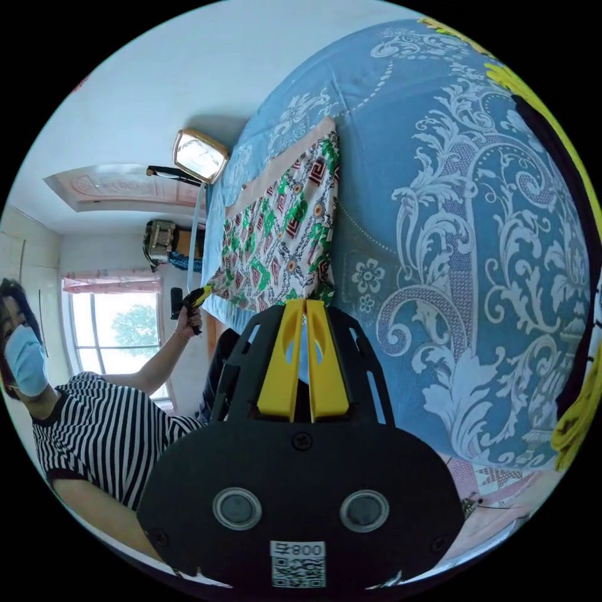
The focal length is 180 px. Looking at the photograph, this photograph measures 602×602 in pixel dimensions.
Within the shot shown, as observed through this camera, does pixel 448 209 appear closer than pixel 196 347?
Yes

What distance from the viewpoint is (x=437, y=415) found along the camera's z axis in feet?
0.412

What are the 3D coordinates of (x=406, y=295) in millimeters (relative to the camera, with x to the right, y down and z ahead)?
(106, -11, 166)

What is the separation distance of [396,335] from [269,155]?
22.95 inches

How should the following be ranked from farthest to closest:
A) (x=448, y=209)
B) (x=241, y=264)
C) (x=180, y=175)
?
1. (x=180, y=175)
2. (x=241, y=264)
3. (x=448, y=209)

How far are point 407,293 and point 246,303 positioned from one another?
1.357ft

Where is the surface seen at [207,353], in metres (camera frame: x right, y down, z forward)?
(-2.107, 1.035, 3.390)

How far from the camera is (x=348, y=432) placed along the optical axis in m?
0.046

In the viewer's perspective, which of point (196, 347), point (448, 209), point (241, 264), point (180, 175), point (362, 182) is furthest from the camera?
point (196, 347)

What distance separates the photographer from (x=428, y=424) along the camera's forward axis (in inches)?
5.12

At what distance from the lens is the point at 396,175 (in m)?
0.160

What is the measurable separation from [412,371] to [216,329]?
374.6 centimetres

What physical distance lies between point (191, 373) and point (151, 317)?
1.445 m

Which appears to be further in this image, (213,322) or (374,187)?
(213,322)

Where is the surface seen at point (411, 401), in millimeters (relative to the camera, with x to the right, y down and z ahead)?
(114, 103, 151)

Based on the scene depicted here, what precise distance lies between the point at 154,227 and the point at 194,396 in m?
3.477

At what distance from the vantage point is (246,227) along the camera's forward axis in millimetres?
505

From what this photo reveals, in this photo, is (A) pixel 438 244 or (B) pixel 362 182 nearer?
(A) pixel 438 244

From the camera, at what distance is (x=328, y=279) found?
9.41 inches

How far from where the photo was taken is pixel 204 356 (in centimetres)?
335.2

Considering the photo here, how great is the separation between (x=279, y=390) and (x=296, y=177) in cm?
35.6

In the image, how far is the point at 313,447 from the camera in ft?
0.140

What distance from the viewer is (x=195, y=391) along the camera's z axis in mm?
3239
